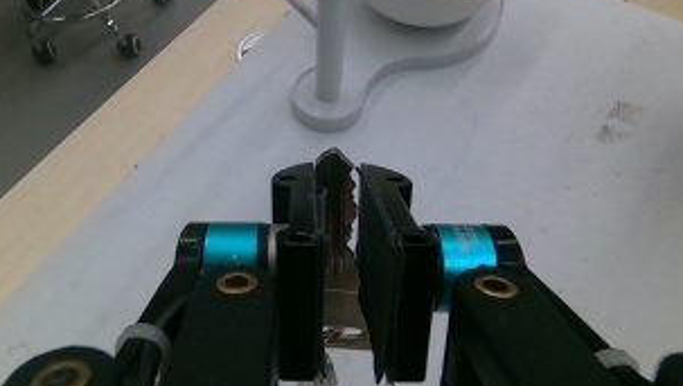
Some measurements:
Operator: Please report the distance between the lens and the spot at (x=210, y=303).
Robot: 6.6 centimetres.
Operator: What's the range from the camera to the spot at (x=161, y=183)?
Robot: 36.2 centimetres.
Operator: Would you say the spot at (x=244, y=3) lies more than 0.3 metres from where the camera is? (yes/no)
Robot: Yes.
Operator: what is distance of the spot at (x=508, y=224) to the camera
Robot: 36.4 centimetres.
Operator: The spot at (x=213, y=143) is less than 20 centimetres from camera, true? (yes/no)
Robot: No.
